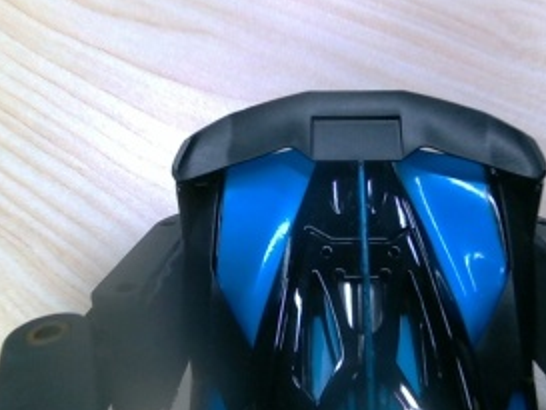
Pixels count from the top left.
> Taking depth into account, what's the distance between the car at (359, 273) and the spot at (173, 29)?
about 124 mm
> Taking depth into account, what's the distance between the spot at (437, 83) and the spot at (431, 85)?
about 2 mm
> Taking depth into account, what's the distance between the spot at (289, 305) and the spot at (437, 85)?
about 92 mm
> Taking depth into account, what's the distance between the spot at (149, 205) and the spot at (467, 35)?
about 114 mm
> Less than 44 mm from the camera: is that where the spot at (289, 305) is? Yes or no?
no
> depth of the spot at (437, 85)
about 131 mm
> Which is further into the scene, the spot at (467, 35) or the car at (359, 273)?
the spot at (467, 35)
